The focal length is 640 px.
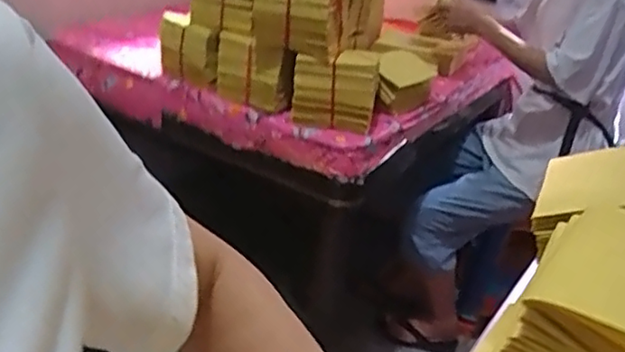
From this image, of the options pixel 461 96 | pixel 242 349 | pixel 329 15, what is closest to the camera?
pixel 242 349

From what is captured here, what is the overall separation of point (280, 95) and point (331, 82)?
0.125m

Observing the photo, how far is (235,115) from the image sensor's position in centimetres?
140.5

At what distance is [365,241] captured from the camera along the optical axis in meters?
1.895

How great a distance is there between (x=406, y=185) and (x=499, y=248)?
343 mm

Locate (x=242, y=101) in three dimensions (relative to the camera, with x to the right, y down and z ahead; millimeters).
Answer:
(-157, -167, 1436)

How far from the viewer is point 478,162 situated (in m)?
1.848

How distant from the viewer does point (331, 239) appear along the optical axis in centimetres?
141.8

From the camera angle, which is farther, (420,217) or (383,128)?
(420,217)

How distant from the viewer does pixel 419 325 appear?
2.031 meters

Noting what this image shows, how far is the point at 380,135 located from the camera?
4.597 ft

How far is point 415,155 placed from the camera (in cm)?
181.0

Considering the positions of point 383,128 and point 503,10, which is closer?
point 383,128

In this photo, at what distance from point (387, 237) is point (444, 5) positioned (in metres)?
0.668

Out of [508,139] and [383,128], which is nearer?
[383,128]

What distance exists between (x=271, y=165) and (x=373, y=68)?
0.316 meters

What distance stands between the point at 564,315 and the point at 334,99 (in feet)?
3.103

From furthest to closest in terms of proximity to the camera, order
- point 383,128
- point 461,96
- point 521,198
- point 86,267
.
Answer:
point 461,96 > point 521,198 > point 383,128 > point 86,267

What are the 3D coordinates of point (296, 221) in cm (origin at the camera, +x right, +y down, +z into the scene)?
(-3.6, 10.4, 146.2)

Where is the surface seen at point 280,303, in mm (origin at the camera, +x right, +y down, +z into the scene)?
(-21, 82, 412)

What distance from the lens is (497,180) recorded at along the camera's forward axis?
5.712 ft

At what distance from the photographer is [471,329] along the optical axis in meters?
2.029

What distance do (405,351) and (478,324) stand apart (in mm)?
244
